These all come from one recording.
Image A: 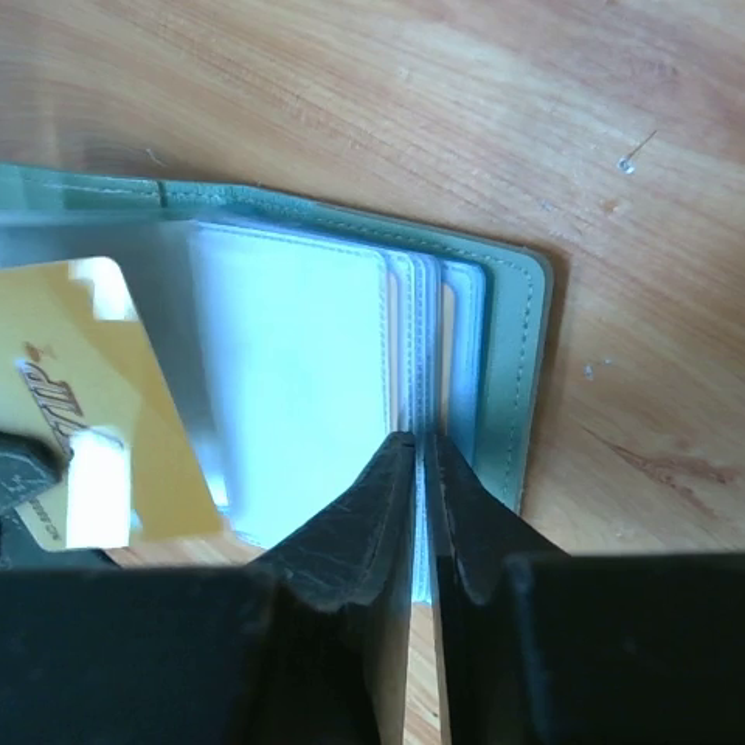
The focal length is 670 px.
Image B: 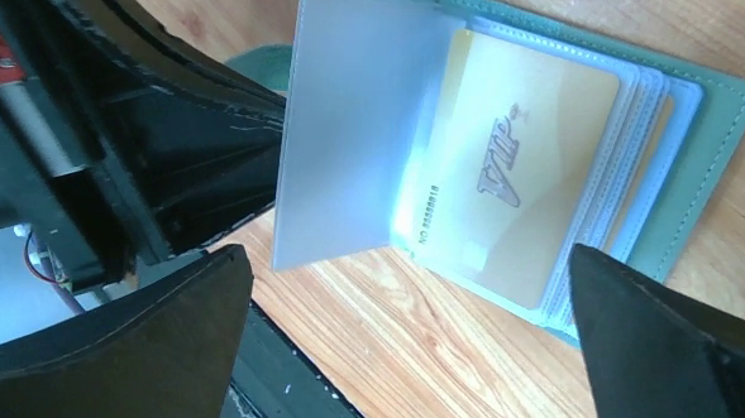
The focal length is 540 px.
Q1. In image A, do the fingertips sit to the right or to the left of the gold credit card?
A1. right

